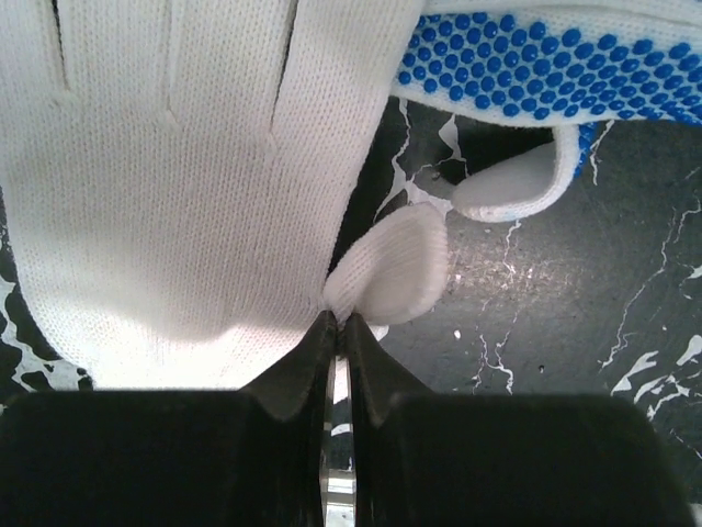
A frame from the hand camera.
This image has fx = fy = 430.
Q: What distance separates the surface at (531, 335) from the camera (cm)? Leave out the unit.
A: 16.2
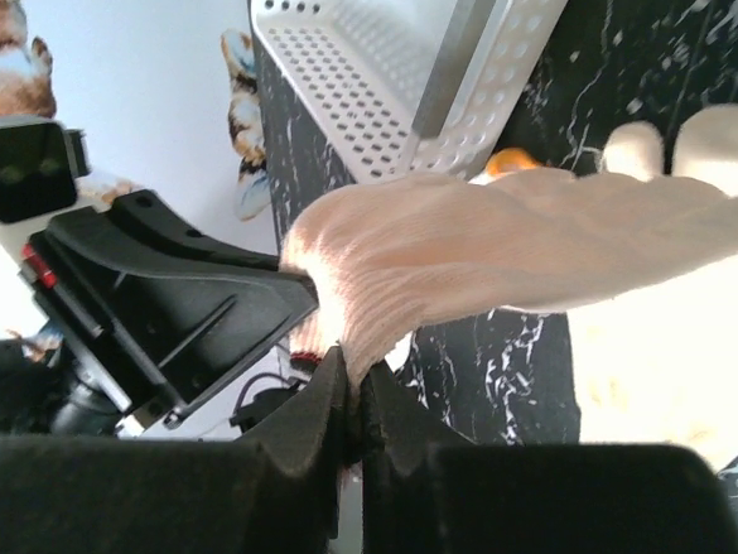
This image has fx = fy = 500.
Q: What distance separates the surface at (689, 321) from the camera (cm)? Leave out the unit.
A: 24.7
